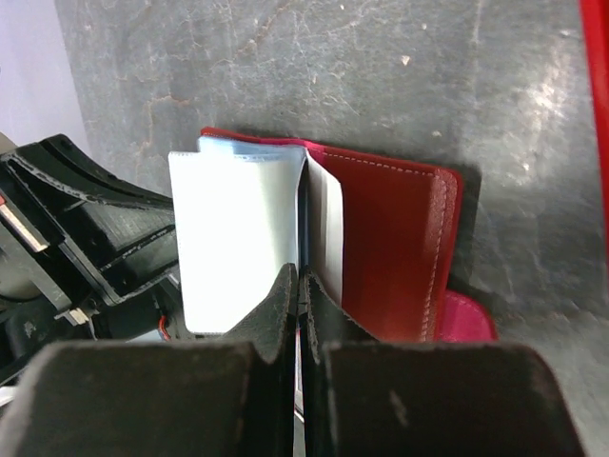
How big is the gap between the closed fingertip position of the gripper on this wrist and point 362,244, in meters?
0.03

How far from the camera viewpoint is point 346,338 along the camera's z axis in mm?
80

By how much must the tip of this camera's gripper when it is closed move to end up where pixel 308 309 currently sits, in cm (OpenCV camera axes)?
(0.4, 0.4, -5.0)

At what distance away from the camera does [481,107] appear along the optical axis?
0.11 m

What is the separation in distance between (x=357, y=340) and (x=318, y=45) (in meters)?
0.12

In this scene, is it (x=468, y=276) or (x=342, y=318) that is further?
(x=468, y=276)

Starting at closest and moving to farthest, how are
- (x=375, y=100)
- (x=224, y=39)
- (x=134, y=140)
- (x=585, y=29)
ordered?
(x=585, y=29)
(x=375, y=100)
(x=224, y=39)
(x=134, y=140)

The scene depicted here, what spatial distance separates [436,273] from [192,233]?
11.1 cm

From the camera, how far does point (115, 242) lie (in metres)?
0.22

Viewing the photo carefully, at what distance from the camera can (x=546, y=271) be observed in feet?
0.35

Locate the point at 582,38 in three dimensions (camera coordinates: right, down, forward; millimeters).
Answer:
(65, -44, 86)

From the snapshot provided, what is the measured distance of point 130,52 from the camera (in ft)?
1.00

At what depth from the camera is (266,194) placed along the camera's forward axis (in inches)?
6.61

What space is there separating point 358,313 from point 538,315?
73 mm

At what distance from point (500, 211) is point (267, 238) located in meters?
0.10

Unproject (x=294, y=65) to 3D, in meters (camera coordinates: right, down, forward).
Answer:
(-0.004, -0.071, 0.161)

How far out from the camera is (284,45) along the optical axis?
0.533ft

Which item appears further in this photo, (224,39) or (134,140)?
(134,140)

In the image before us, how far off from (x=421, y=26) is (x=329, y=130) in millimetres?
54

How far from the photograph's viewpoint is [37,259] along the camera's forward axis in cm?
19.7

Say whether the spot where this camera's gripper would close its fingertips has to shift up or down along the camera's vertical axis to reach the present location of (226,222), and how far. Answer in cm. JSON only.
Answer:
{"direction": "up", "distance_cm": 2.1}

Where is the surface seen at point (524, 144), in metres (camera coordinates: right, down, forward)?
(0.061, -0.023, 0.101)

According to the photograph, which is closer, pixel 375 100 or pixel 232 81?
pixel 375 100

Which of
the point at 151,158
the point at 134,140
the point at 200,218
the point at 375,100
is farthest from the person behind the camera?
the point at 134,140

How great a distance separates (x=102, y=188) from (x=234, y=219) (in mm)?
96

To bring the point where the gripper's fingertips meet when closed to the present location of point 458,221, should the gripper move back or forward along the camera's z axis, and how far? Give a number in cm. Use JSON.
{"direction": "back", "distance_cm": 2.7}

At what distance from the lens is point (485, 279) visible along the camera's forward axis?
12.1 cm
